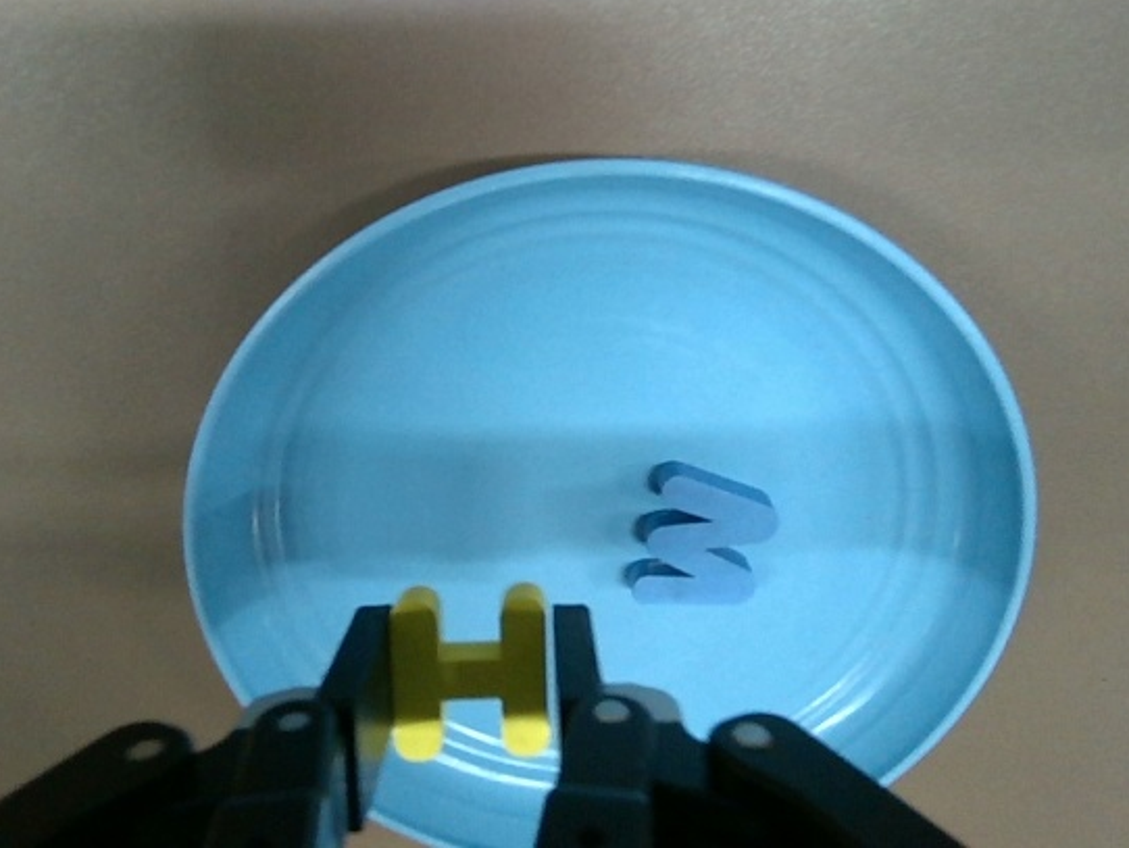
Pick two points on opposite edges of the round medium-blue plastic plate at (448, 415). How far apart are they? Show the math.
Actual size ≈ 18.4 cm
Edge pixels: (211, 401), (1034, 502)
Size in pixels = √((1034 - 211)² + (502 - 401)²) = 829 px
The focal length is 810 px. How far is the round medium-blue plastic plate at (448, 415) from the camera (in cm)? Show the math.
Distance = focal length · actual size / size in pixels = 810 · 18.4 / 829 = 18.0 cm
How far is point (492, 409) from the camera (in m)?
0.20
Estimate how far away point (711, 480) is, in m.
0.20
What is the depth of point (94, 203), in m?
0.18
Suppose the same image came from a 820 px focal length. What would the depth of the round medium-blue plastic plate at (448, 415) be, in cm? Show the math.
Distance = focal length · actual size / size in pixels = 820 · 18.4 / 829 = 18.2 cm
